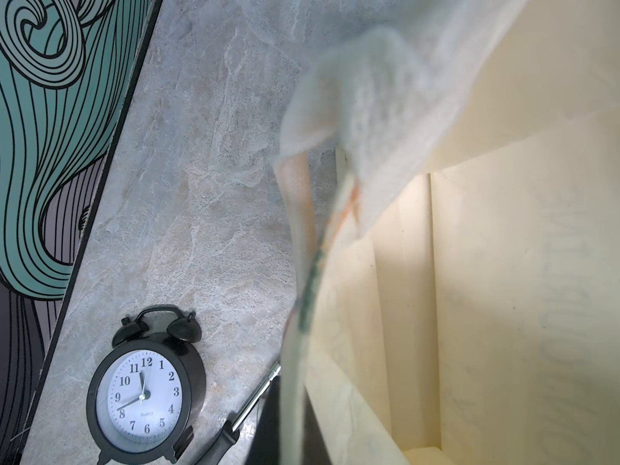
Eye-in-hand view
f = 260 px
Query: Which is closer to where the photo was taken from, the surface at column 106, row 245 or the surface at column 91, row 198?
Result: The surface at column 106, row 245.
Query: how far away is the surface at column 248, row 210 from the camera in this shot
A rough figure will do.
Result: Around 0.31 metres.
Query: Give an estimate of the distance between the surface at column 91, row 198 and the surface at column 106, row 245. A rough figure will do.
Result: Around 0.11 metres.
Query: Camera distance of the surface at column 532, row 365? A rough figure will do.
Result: Around 0.22 metres.
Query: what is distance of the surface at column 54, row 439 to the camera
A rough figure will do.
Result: Around 0.25 metres.
